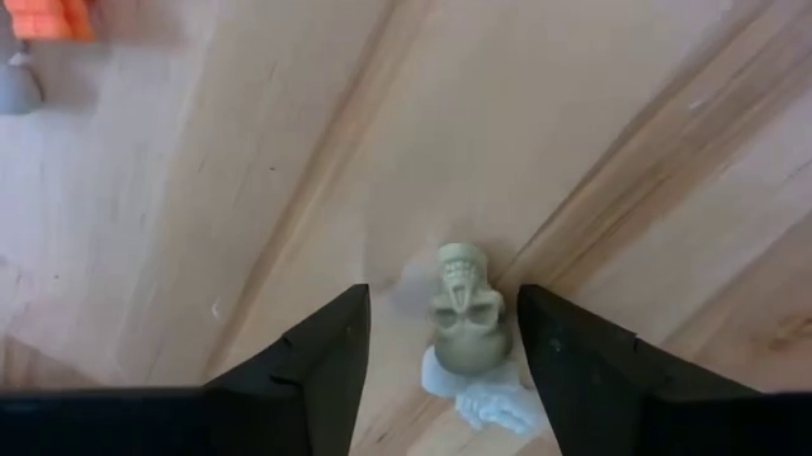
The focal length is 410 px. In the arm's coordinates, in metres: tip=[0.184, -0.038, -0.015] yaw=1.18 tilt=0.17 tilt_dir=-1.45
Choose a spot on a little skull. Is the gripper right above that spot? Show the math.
Little skull: at (466, 312)
Going straight down, the gripper lands at: (447, 303)
Error right in the picture ≈ 0.005 m
Error up in the picture ≈ 0.003 m
Picture right, in the arm's axes = (cos(yaw), sin(yaw)) = (cos(1.18), sin(1.18)) = (0.381, 0.925)
Picture up, in the arm's axes = (-sin(yaw), cos(yaw)) = (-0.925, 0.381)
Move = error right × picture right + error up × picture up = 0.005 × (0.381, 0.925) + 0.003 × (-0.925, 0.381) = (-0.001, 0.006) m
Goal = tip + move = (0.184, -0.038) + (-0.001, 0.006) = (0.183, -0.032) m
Length of the move = √((-0.001)² + 0.006²) = 0.006 m
Lined up (within 0.02 m)? 0.006 < 0.02, so yes
